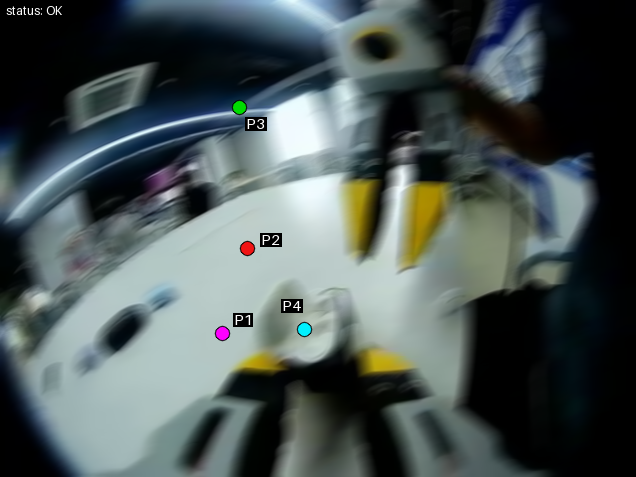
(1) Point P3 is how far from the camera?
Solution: 3.94 meters.
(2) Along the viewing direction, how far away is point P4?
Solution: 0.10 meters.
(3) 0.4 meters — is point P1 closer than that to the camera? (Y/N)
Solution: Y.
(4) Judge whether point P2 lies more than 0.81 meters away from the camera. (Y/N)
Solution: N.
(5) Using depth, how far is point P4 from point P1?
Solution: 0.12 meters.
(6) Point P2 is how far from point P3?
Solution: 5.31 meters.
